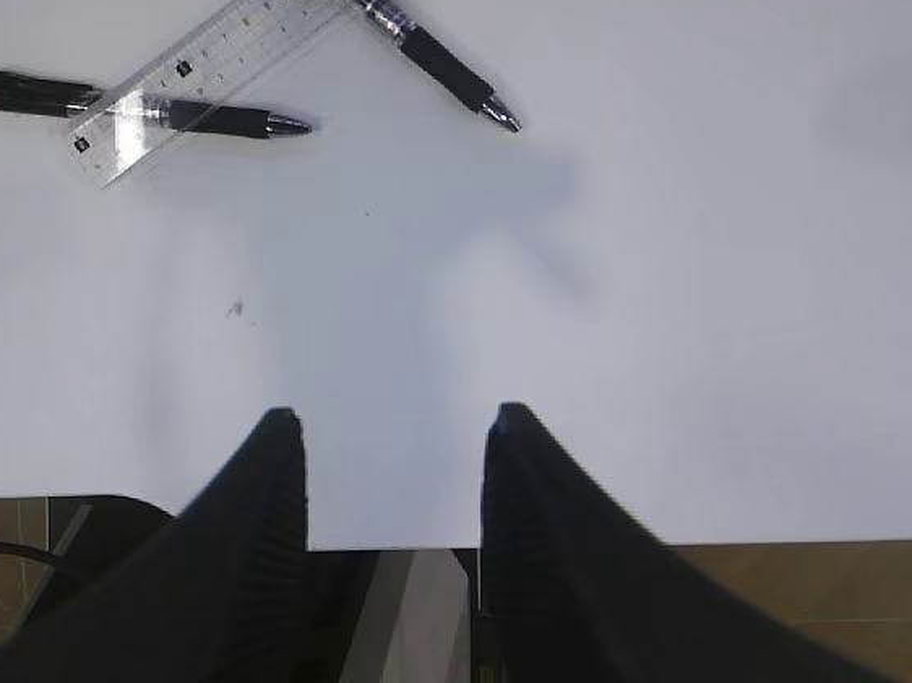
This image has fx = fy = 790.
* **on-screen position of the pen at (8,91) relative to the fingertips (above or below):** Above.
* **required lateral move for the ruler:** Left.
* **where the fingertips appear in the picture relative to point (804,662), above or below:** Above.
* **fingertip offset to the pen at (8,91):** Left: 15 cm, up: 0 cm, forward: 22 cm.
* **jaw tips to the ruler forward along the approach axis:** 22 cm.
